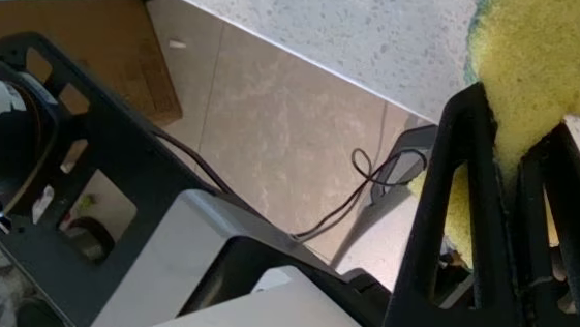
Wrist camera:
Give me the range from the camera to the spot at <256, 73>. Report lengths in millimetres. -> 1614
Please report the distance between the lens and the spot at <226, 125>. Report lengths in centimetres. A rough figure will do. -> 171
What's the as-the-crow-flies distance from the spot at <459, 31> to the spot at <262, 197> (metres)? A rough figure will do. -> 1.35
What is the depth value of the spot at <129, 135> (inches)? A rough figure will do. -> 21
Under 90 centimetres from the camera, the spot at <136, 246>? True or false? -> True.
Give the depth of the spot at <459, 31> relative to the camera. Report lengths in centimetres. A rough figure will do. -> 33
